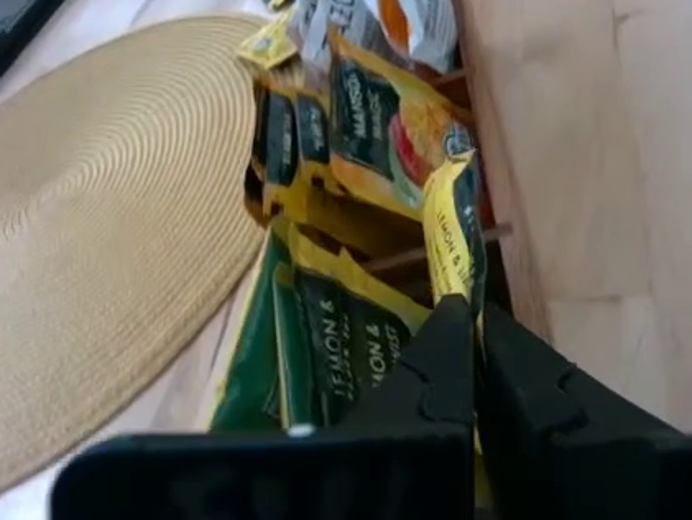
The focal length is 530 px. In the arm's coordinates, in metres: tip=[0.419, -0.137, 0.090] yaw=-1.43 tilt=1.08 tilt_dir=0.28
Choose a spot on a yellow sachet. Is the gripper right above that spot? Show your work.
Yellow sachet: pixel (452, 241)
Where the gripper would land: (523, 446)
Error right in the image ≈ -0.003 m
Error up in the image ≈ 0.018 m
Image right, in the arm's axes = (cos(yaw), sin(yaw)) = (cos(-1.43), sin(-1.43)) = (0.140, -0.990)
Image up, in the arm's axes = (-sin(yaw), cos(yaw)) = (0.990, 0.140)
Move = error right × image right + error up × image up = -0.003 × (0.140, -0.990) + 0.018 × (0.990, 0.140) = (0.017, 0.005) m
New position = tip + move = (0.419, -0.137) + (0.017, 0.005) = (0.436, -0.132) m
Distance to move = √(0.017² + 0.005²) = 0.018 m
Lined up (within 0.02 m)? 0.018 < 0.02, so yes
